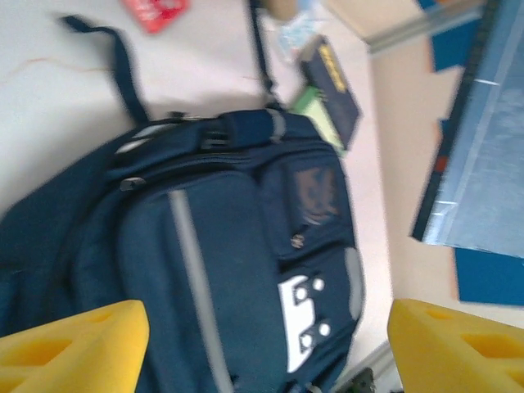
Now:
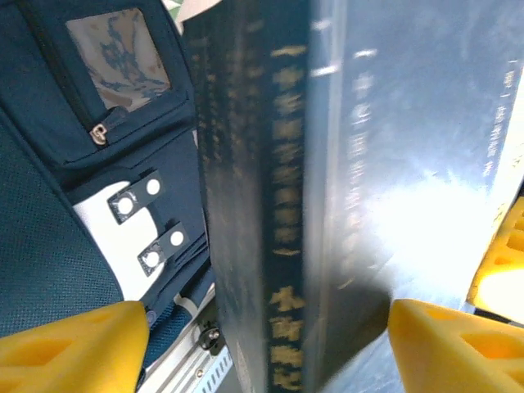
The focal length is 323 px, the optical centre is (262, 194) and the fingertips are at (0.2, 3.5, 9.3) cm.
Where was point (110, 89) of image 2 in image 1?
[307, 214]
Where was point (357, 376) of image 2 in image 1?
out of view
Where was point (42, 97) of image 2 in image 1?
[277, 214]
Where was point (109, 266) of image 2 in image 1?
[285, 336]
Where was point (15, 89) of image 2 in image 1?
[269, 209]
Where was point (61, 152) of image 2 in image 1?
[277, 249]
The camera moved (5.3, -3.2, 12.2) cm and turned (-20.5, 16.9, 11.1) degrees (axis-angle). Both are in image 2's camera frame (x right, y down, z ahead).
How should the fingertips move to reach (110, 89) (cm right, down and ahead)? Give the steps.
Same point in image 1: (307, 214)
Lens distortion: small
With the camera's turn undone = (307, 214) rotated by (20.5, -16.9, -11.1) degrees = (202, 95)
Parallax in x = 202 - 110 = 92 px
Pixels from centre = 202 - 262 = -60 px
Depth = (focal length * move right - pixels from centre * move ahead) / parallax = (323 * 5.3 - (-60) * 12.2) / 92 = (1711.9 - (-732)) / 92 = 2443.9 / 92 = 26.6 cm
Right of the camera ~ -12.7 cm
Down from the camera ~ -8.7 cm
From the fingertips = (right, down, depth) - fingertips = (-12.7, -8.7, 26.6) - (0.2, 3.5, 9.3) = (-12.9, -12.2, 17.3) cm
Between the fingers? no
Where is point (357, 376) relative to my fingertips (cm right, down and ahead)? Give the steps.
Same point in image 1: out of view, so can't triangulate
Estimated depth ~ 9.6 cm
Right of the camera = (x - centre x) * depth / focal length = (357 - 262) * 9.6 / 323 = 2.8 cm
Down from the camera = (y - centre y) * depth / focal length = (376 - 194) * 9.6 / 323 = 5.4 cm
From the fingertips = (right, down, depth) - fingertips = (2.8, 5.4, 9.6) - (0.2, 3.5, 9.3) = (2.6, 1.9, 0.3) cm
Between the fingers? no
